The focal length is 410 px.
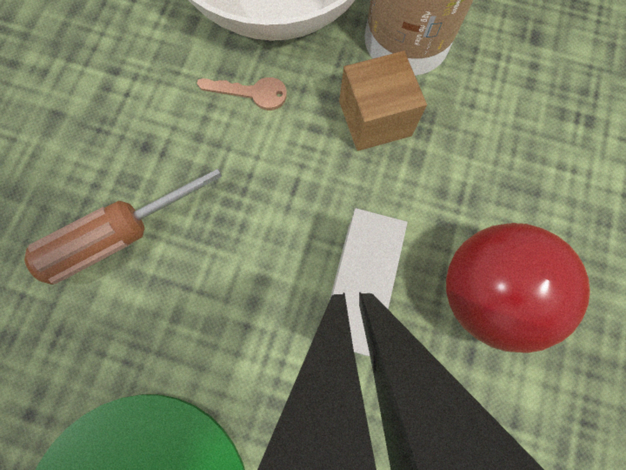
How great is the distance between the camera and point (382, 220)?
0.181 m

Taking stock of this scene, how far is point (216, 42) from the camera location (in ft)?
0.811

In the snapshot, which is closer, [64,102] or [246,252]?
[246,252]

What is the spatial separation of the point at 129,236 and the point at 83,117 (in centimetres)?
8.6

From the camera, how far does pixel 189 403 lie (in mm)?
195

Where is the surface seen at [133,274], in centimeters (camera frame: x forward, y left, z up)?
(21.1, 9.2, -2.0)

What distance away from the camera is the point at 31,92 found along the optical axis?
23.7 centimetres

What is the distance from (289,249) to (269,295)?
0.085 ft

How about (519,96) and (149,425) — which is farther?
(519,96)

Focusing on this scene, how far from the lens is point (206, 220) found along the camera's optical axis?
219mm

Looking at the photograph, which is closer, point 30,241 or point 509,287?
point 509,287

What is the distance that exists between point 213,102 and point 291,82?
4.7 centimetres

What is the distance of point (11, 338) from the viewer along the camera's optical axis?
0.664 feet

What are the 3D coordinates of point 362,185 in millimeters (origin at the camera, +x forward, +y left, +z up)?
(225, -27, 27)

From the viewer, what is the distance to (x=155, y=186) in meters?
0.223

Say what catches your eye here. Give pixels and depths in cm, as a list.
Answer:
- ball [517,287]: 15.7 cm
- cube [381,100]: 20.1 cm
- screwdriver [97,235]: 19.3 cm
- key [256,91]: 23.5 cm
- block [368,265]: 17.6 cm

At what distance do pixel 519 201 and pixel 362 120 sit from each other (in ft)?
0.323

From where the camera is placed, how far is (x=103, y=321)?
20.5 centimetres
